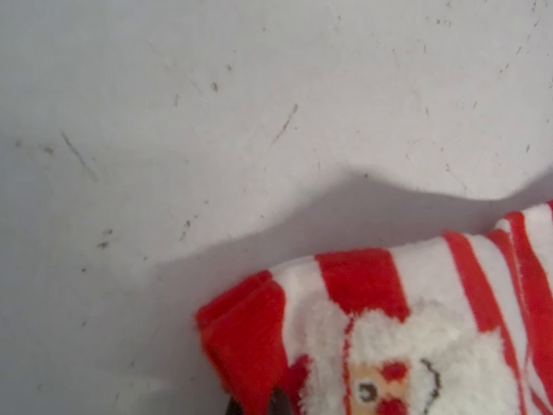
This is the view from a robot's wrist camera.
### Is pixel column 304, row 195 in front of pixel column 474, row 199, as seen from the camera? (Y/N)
Y

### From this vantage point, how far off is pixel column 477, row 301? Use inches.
4.3

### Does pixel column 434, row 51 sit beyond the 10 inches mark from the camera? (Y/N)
N

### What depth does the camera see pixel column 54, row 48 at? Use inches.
3.0

